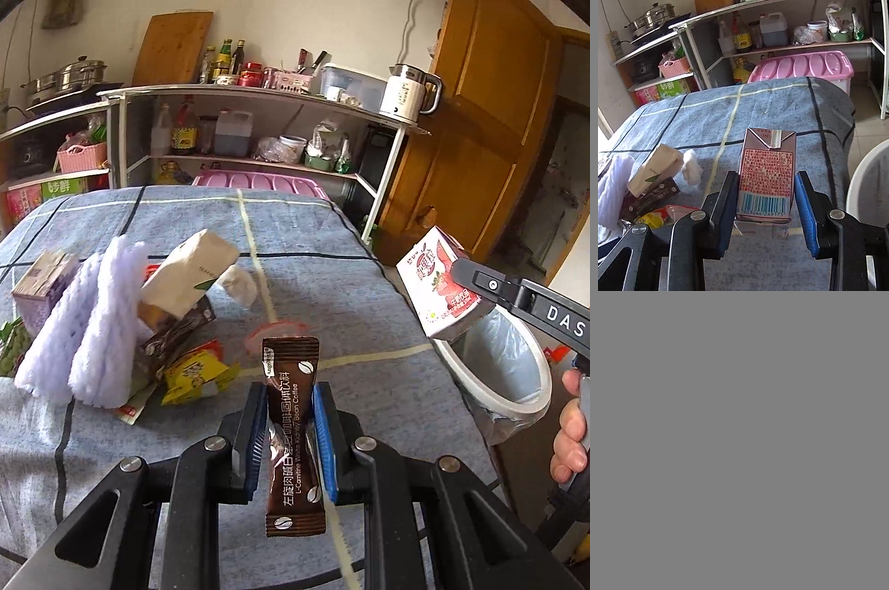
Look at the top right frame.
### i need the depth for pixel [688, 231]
72 mm

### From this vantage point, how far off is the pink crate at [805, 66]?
931 mm

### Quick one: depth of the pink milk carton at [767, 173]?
122 mm

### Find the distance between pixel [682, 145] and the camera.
372 mm

